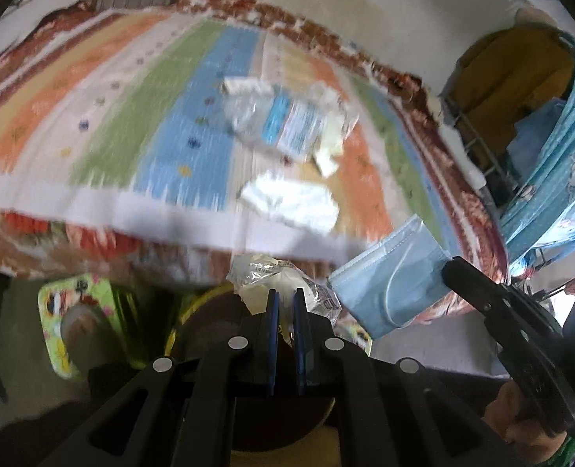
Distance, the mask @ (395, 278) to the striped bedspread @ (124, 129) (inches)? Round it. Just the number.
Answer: 15
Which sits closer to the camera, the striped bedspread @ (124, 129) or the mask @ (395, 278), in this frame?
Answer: mask
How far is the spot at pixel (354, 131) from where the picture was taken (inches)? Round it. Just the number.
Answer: 22
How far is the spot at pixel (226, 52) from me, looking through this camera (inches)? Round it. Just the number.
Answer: 20
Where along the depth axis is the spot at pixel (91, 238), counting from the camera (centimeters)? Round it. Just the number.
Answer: 21
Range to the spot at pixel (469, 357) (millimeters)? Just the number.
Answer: 1247
